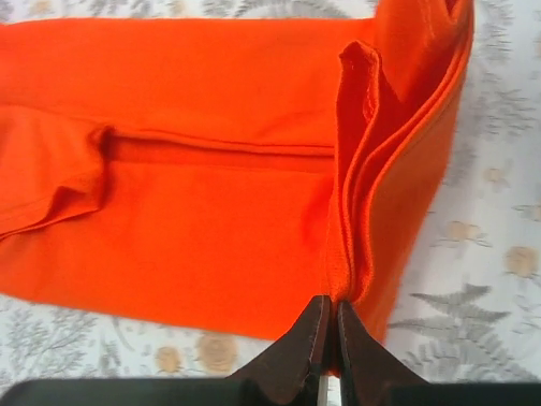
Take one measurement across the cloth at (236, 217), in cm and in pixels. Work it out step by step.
Real size ≈ 22.3 cm
Endpoints: (236, 22), (236, 332)
Apparent size = 332 − 22 = 310 px
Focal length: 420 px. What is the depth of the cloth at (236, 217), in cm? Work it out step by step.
Depth = focal length × real size / apparent size = 420 × 22.3 / 310 = 30.2 cm
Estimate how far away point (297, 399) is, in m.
0.07
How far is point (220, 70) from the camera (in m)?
0.30
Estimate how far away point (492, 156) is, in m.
0.27
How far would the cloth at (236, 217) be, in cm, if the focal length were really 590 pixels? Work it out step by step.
Depth = focal length × real size / apparent size = 590 × 22.3 / 310 = 42.4 cm
